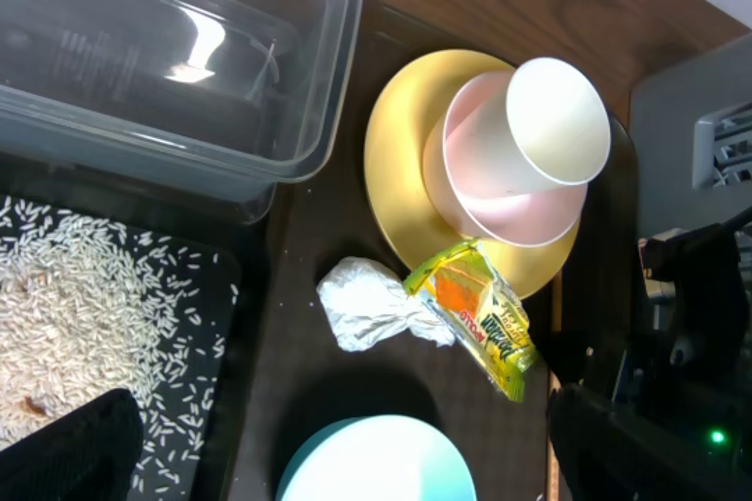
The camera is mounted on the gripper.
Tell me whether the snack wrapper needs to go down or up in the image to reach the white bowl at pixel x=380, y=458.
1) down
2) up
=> 1) down
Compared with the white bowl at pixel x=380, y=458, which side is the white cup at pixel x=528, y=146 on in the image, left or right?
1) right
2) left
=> 1) right
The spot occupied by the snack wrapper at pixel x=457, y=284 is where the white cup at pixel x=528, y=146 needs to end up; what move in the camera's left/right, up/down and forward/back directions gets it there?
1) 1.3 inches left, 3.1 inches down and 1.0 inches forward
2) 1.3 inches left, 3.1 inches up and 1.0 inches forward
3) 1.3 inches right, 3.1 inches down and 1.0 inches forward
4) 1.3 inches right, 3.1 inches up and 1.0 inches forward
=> 1) 1.3 inches left, 3.1 inches down and 1.0 inches forward
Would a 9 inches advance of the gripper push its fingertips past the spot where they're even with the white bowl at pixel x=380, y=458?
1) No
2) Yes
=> 2) Yes
